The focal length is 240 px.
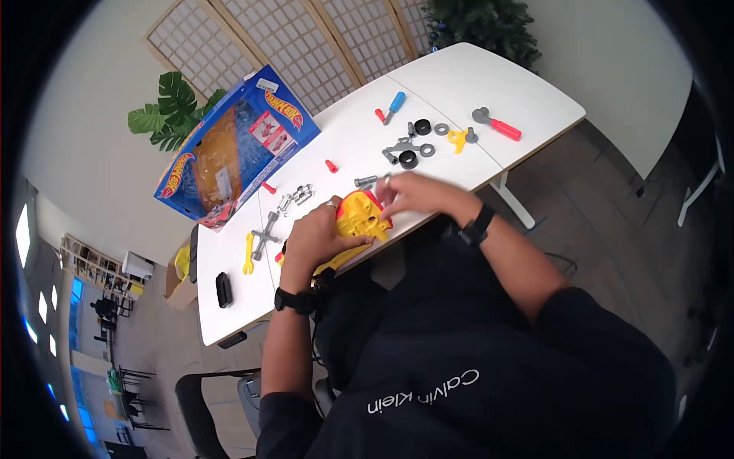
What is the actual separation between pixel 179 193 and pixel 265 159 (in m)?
0.336

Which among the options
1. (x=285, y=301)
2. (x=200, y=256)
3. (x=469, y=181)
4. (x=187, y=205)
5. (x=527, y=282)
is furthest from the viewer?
(x=200, y=256)

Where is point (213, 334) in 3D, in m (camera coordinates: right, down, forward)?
(-0.504, 0.319, 0.562)

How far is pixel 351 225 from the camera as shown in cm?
41.4

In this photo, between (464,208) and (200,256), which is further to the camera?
(200,256)

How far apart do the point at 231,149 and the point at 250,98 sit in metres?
0.195

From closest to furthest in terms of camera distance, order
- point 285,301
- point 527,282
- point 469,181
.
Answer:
point 527,282 < point 285,301 < point 469,181

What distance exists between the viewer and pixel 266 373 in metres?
0.304

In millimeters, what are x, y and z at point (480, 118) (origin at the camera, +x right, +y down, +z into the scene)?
(263, -281, 481)

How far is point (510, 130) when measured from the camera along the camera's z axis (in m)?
0.432

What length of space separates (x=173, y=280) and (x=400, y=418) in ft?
7.298

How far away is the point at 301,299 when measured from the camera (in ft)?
1.131

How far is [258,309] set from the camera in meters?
0.543

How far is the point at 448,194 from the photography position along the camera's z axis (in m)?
0.351

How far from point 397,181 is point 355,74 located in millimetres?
1206

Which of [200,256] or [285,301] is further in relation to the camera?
[200,256]

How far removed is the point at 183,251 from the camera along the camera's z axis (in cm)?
140.6

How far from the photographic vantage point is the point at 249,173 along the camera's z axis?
28.63 inches

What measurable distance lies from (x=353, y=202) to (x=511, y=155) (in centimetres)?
39.1

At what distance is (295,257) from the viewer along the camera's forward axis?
0.354 metres

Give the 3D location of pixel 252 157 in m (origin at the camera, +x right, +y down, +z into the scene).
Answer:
(-0.405, -0.254, 0.687)

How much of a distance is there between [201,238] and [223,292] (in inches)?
14.14

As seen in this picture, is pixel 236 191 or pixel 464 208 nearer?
pixel 464 208
